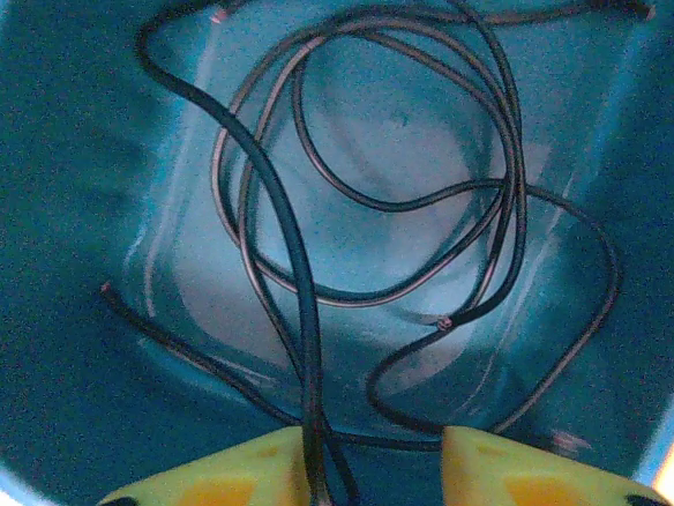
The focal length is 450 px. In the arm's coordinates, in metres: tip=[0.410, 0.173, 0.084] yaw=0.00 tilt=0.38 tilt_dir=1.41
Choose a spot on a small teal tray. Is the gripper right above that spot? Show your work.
Small teal tray: pixel (69, 172)
Spot straight below the gripper: (364, 363)
Error right in the image ≈ -0.075 m
Error up in the image ≈ 0.061 m
Image right, in the arm's axes = (cos(yaw), sin(yaw)) = (cos(0.00), sin(0.00)) = (1.000, 0.000)
Image up, in the arm's axes = (-sin(yaw), cos(yaw)) = (0.000, 1.000)
Move = error right × image right + error up × image up = -0.075 × (1.000, 0.000) + 0.061 × (0.000, 1.000) = (-0.075, 0.061) m
Goal = tip + move = (0.410, 0.173) + (-0.075, 0.061) = (0.335, 0.234) m
Length of the move = √((-0.075)² + 0.061²) = 0.097 m
Lined up (within 0.02 m)? 0.097 ≥ 0.02, so no
